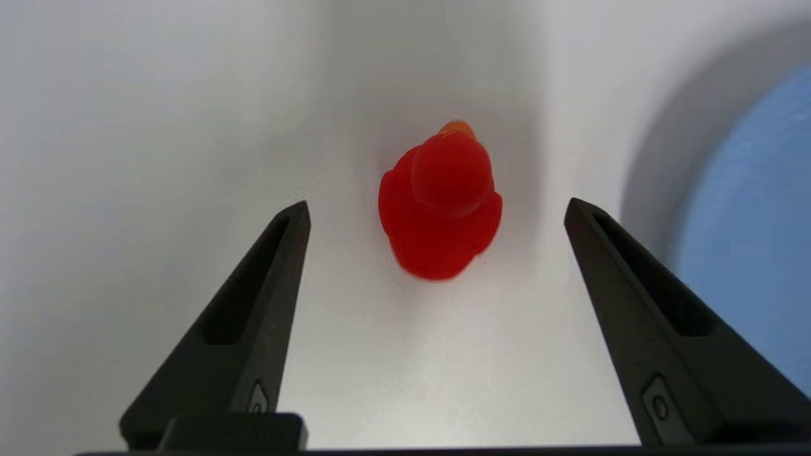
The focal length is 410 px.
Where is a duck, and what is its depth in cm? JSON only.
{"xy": [441, 202], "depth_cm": 13.0}
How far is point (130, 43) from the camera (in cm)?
16.5
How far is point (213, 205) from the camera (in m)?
0.165
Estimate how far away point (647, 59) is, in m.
0.172
